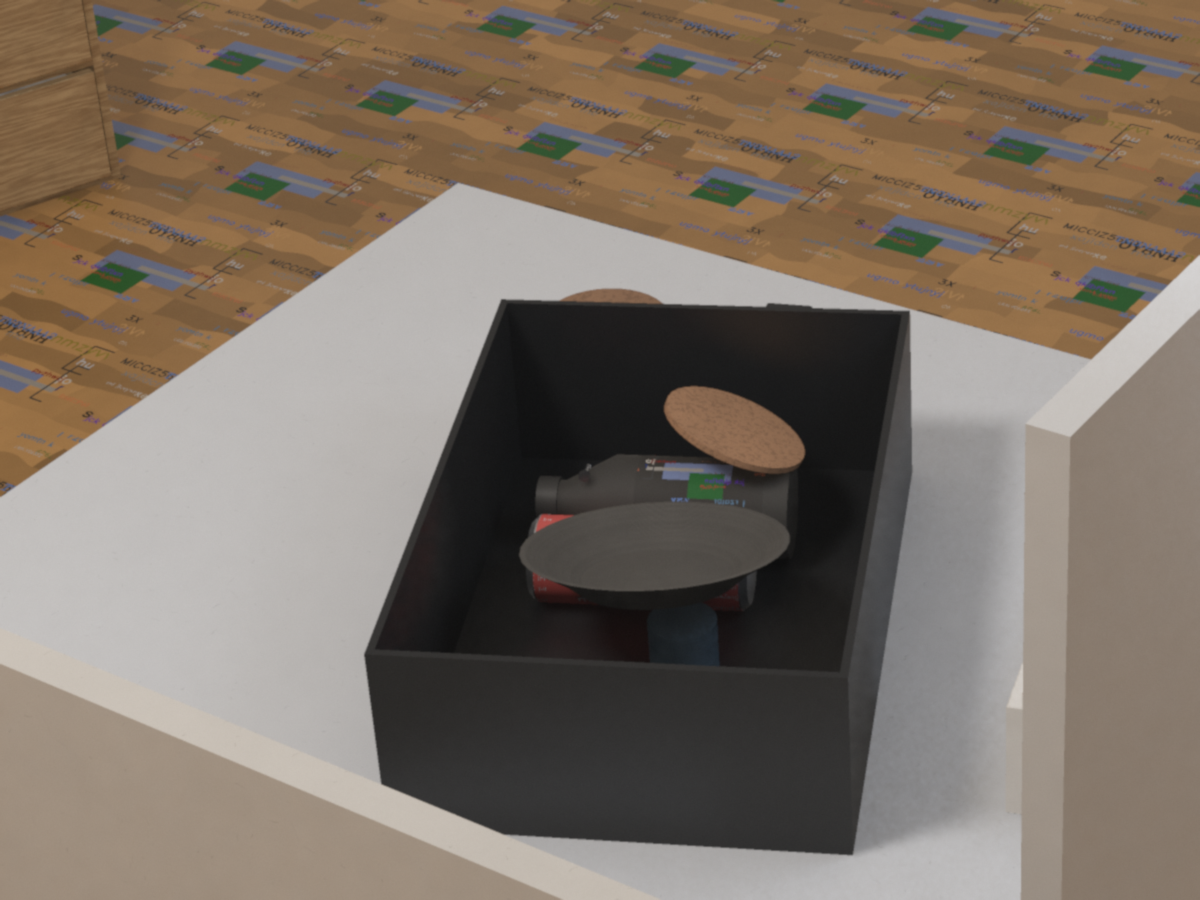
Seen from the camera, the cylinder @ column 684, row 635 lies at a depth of 6 ft.
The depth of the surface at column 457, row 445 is 6 ft.
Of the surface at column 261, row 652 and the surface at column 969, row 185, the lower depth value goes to the surface at column 261, row 652.
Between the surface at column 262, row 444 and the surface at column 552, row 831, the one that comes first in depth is the surface at column 552, row 831.
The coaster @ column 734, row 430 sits 6 ft from the camera.
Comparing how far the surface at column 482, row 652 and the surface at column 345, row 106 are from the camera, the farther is the surface at column 345, row 106.
